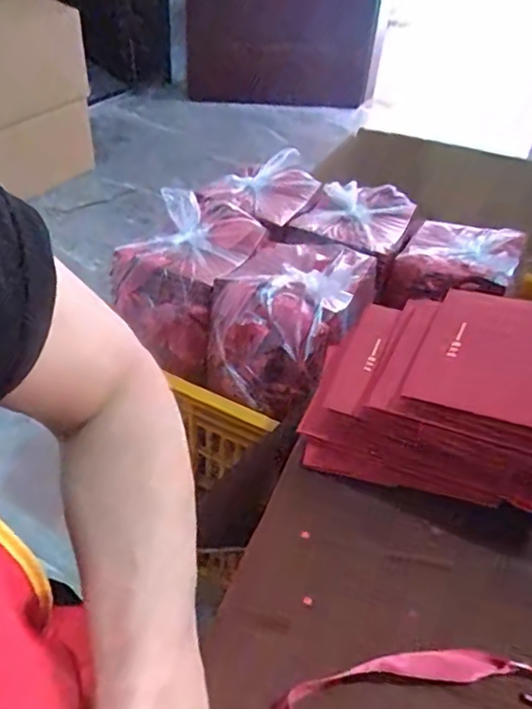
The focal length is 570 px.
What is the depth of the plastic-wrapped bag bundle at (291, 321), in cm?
64.1
